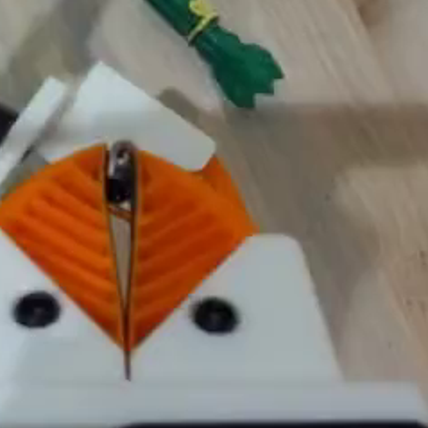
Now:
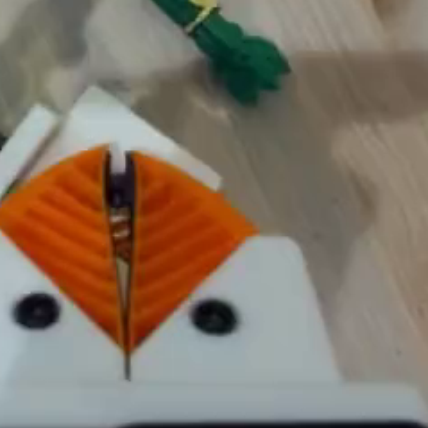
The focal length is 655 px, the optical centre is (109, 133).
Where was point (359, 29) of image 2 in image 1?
[347, 39]
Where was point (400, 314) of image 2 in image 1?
[389, 306]
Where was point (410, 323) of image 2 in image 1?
[399, 315]
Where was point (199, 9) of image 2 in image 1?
[199, 18]
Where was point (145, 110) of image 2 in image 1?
hidden
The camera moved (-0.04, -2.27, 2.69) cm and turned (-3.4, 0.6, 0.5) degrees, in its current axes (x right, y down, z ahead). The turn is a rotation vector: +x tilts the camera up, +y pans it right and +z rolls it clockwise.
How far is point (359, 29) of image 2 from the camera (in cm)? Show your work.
Match in image 1: (347, 39)
Lens distortion: small
With the camera's turn undone = (347, 39) rotated by (3.4, -0.6, -0.5) degrees = (341, -3)
Parallax in y = -3 - 29 = -32 px
Pixels from centre = -3 - 133 = -136 px
Depth = (focal length * move down - pixels from centre * move ahead) / parallax = (655 * (-2.27) - (-136) * 2.69) / (-32) = (-1486.85 - (-365.84)) / (-32) = -1121.01 / (-32) = 35.0 cm
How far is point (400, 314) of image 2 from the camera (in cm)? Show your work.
Match in image 1: (389, 306)
Lens distortion: small
With the camera's turn undone = (389, 306) rotated by (3.4, -0.6, -0.5) degrees = (378, 262)
Parallax in y = 262 - 314 = -52 px
Pixels from centre = 262 - 133 = 129 px
Depth = (focal length * move down - pixels from centre * move ahead) / parallax = (655 * (-2.27) - 129 * 2.69) / (-52) = (-1486.85 - 347.01) / (-52) = -1833.86 / (-52) = 35.3 cm
